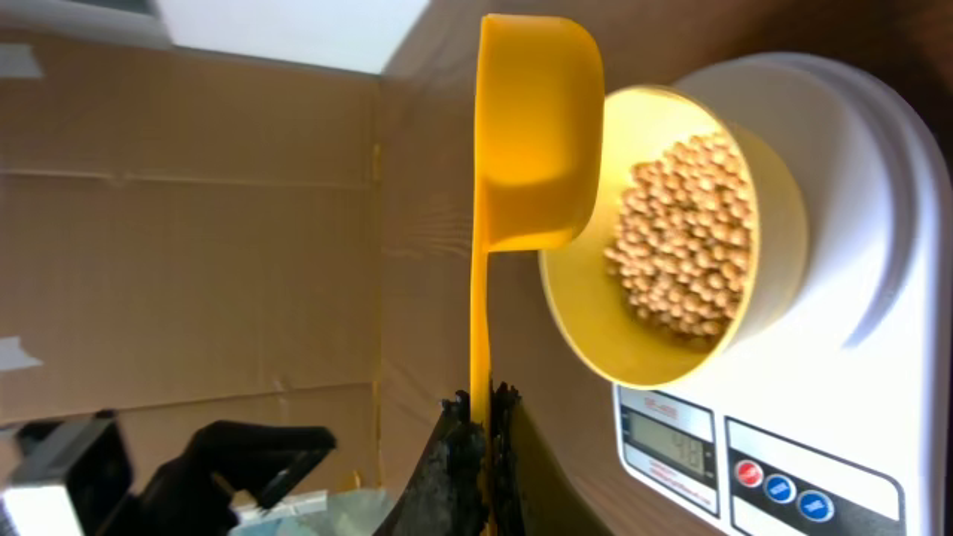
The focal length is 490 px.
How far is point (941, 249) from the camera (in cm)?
15.4
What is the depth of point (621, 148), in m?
0.22
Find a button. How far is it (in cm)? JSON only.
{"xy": [815, 506], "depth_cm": 18.8}
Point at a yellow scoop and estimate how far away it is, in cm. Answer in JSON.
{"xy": [541, 87], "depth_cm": 10.8}
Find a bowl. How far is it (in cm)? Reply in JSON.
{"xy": [657, 118], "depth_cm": 19.6}
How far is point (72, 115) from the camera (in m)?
0.74
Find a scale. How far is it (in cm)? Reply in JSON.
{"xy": [789, 441], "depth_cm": 19.5}
